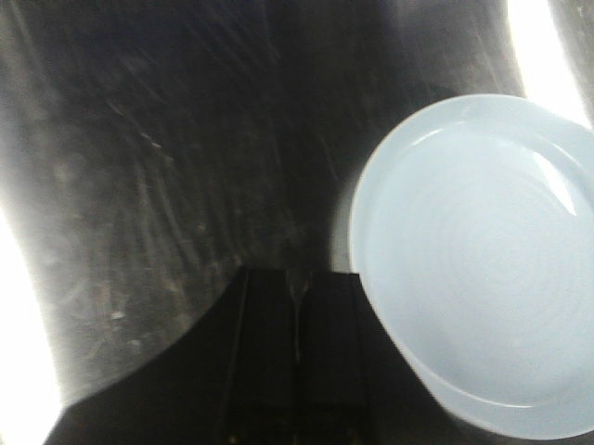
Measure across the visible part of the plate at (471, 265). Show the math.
Physical size ~ 18.5 cm
Endpoints: (471, 95), (471, 423)
Size in the image = 423 - 95 = 328 px
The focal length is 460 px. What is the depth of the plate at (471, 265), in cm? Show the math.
Depth = focal length * physical size / size in the image = 460 * 18.5 / 328 = 25.9 cm
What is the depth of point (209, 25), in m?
0.275
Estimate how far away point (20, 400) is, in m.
0.208
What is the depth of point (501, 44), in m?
0.306
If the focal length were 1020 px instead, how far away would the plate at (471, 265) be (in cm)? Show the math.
Depth = focal length * physical size / size in the image = 1020 * 18.5 / 328 = 57.5 cm
